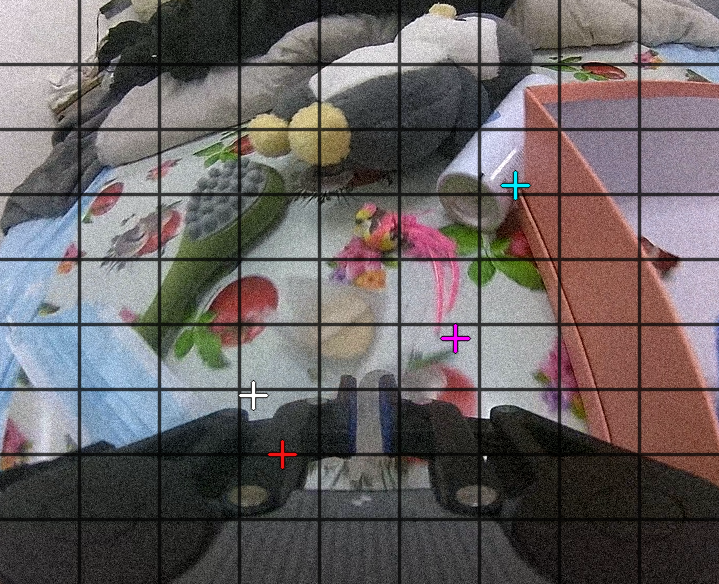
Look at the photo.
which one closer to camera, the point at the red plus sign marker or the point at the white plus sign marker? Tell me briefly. It looks like the point at the red plus sign marker is nearer.
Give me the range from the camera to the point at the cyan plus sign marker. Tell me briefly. Approximately 268 millimetres.
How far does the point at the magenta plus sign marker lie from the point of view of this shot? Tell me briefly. Looks like 254 millimetres.
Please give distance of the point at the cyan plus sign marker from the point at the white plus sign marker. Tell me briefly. Somewhere around 246 millimetres.
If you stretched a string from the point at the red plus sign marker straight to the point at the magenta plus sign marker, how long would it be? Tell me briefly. 200 millimetres or so.
